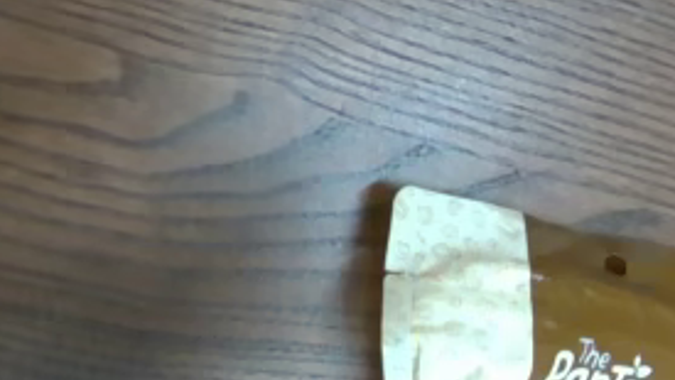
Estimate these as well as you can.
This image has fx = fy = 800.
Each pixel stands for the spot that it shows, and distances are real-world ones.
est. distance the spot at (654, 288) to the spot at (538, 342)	5.2 cm
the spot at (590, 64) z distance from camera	27.0 cm
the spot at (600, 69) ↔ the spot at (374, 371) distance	12.6 cm
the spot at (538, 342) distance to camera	23.1 cm
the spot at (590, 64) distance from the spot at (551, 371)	10.4 cm
